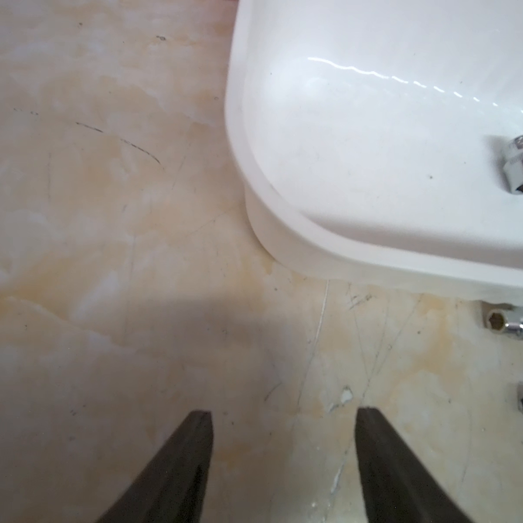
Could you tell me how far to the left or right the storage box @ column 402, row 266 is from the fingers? The TCP must translate sideways to align with the storage box @ column 402, row 266, by 3.6 cm to the right.
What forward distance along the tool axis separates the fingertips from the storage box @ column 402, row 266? The remaining forward travel before the fingers are even with the storage box @ column 402, row 266 is 1.6 cm.
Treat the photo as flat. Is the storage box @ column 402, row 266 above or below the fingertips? In the photo, the storage box @ column 402, row 266 is above the fingertips.
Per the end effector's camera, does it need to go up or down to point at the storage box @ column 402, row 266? In my own camera frame, to point at the storage box @ column 402, row 266 I have to go up.
